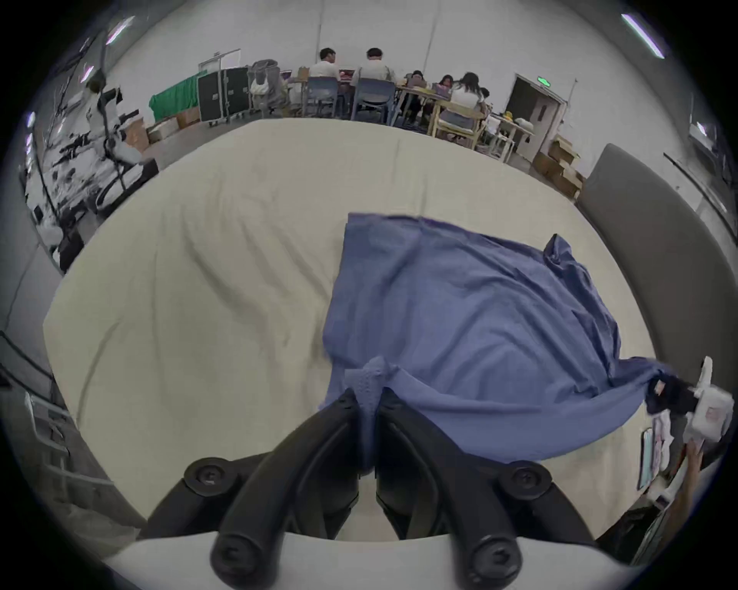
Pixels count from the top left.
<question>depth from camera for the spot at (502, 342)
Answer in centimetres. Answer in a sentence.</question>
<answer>The spot at (502, 342) is at a depth of 25.4 centimetres.</answer>
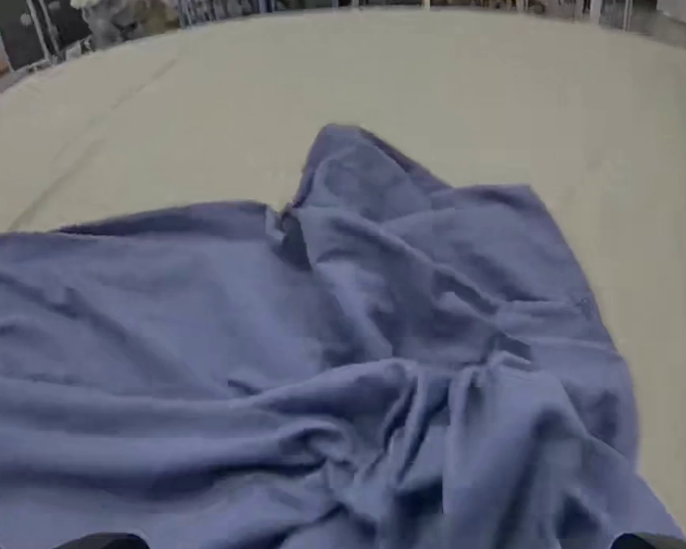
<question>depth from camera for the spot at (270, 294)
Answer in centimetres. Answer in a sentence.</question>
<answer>The spot at (270, 294) is at a depth of 26.7 centimetres.</answer>
